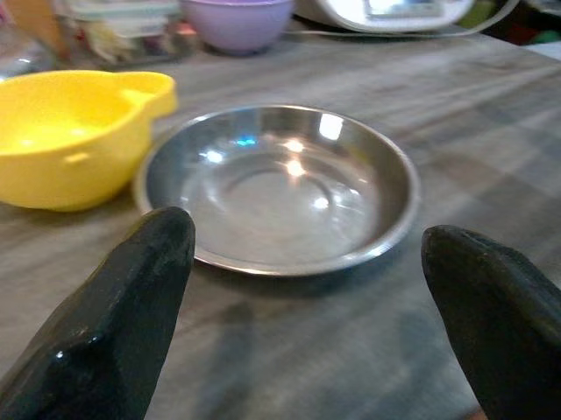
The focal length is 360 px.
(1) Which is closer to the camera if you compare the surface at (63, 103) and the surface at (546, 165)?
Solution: The surface at (63, 103).
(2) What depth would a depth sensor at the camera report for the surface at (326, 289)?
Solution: 17.3 cm.
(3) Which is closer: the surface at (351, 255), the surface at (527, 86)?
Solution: The surface at (351, 255).
